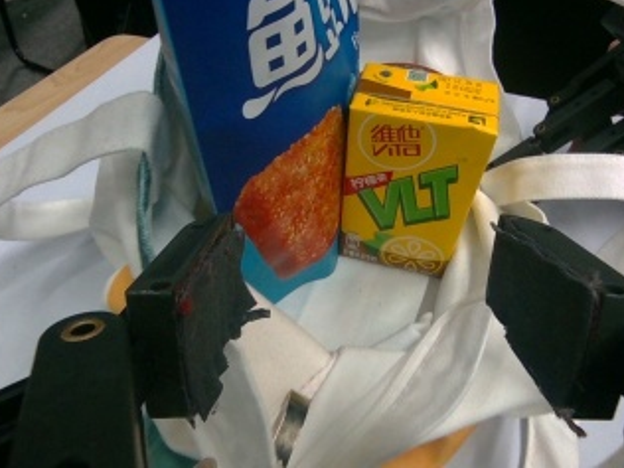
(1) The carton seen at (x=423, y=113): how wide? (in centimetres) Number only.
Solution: 6.1
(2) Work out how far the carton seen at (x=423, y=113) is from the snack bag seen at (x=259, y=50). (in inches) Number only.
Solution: 3.1
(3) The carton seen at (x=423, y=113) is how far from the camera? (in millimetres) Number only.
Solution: 181
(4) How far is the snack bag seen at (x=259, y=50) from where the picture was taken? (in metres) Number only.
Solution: 0.135
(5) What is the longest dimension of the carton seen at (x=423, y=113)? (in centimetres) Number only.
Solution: 10.8
